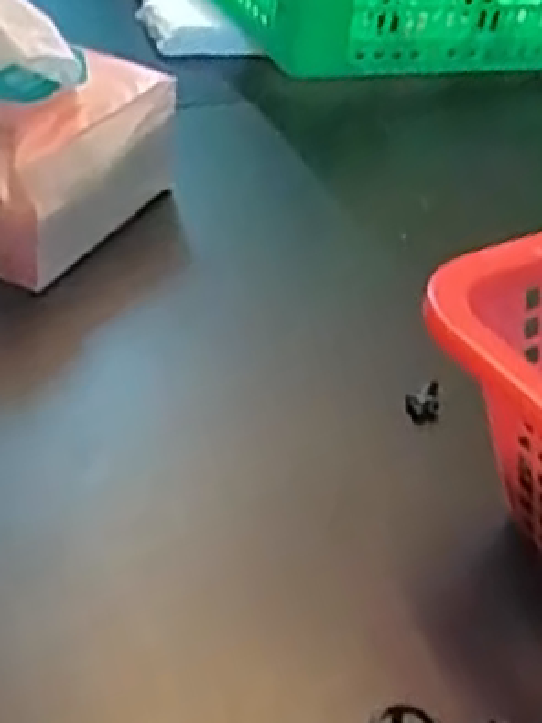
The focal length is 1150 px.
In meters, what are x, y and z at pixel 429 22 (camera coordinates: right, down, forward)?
(0.080, -0.171, 0.566)

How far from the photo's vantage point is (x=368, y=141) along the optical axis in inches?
23.35

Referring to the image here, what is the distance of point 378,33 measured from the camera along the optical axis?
1.826 feet

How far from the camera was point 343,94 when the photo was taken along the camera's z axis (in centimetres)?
56.5

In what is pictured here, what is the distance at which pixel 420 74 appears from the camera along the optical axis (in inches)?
22.39

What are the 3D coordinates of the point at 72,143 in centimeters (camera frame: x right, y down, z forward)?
(-7.0, -7.7, 40.6)

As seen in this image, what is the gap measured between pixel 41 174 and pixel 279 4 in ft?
0.70

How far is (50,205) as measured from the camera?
0.40 m

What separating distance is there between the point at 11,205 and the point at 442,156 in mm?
281

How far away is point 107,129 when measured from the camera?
41.9 cm

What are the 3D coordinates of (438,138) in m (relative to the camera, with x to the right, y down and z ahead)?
(0.088, -0.117, 0.596)

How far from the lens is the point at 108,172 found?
0.42 metres

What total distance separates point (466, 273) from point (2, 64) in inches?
7.32

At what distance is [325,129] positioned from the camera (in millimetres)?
583

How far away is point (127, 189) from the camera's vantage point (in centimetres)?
44.0

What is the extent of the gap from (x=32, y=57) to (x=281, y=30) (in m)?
0.20
